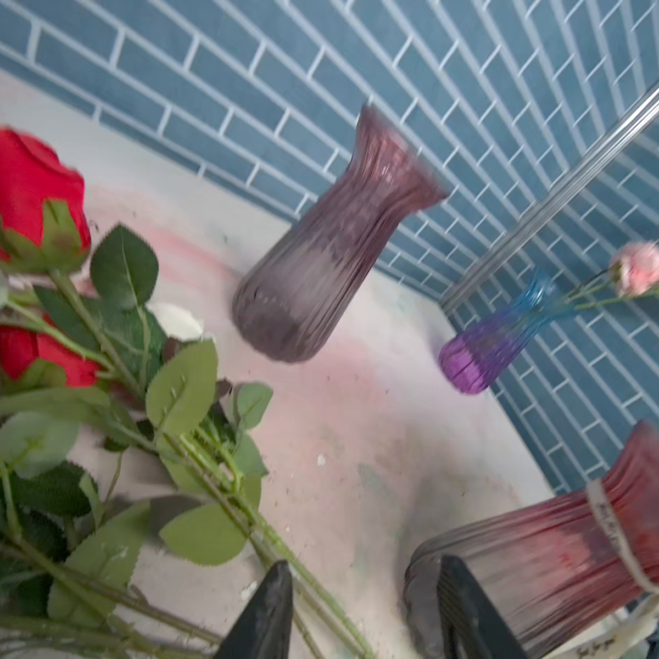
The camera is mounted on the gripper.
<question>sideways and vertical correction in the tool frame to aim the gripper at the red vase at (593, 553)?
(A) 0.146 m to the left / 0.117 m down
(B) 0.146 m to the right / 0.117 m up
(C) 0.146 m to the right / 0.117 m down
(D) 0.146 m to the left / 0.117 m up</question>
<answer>(C) 0.146 m to the right / 0.117 m down</answer>
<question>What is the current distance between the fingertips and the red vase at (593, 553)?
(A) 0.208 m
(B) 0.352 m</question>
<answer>(A) 0.208 m</answer>
